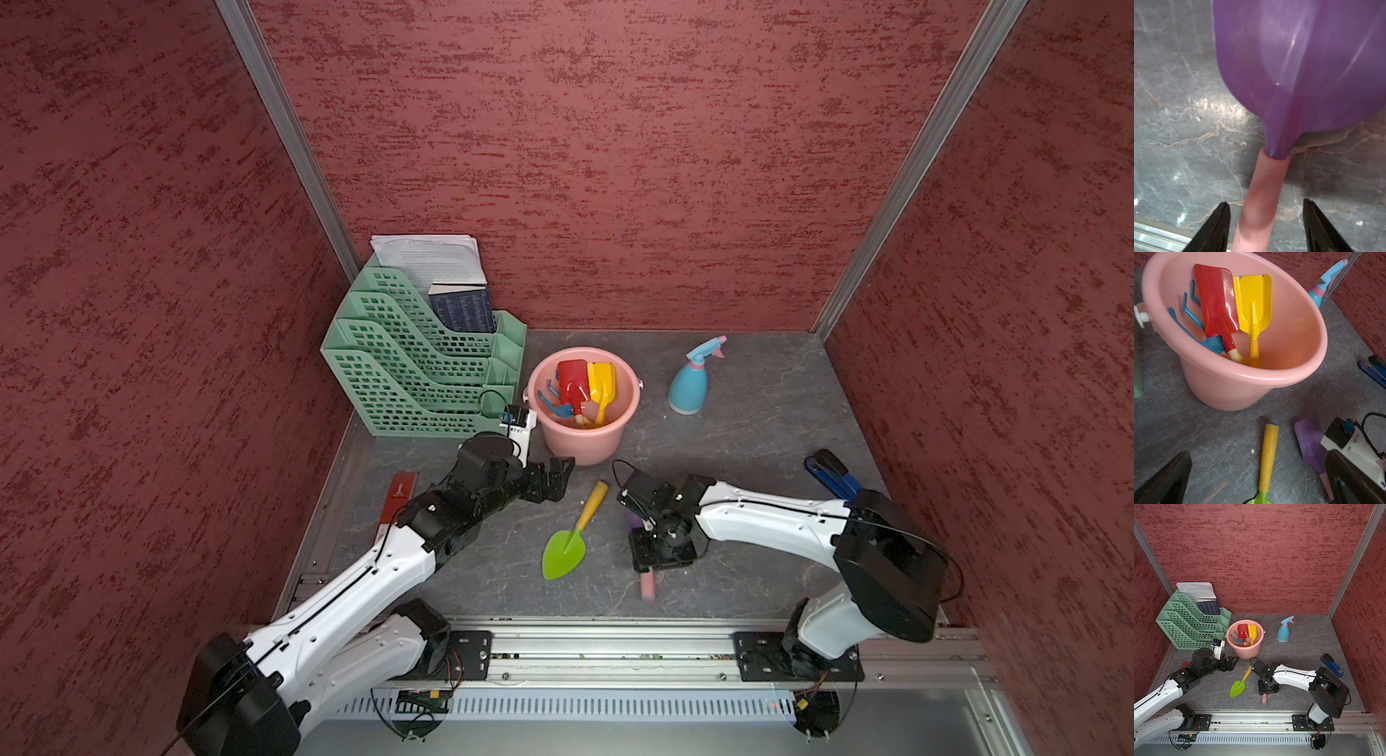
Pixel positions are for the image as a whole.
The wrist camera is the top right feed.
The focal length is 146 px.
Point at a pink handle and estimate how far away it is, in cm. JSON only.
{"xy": [1267, 180], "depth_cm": 8.0}
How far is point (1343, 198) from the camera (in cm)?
10.0
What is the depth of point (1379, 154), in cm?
8.2
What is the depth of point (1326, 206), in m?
0.105
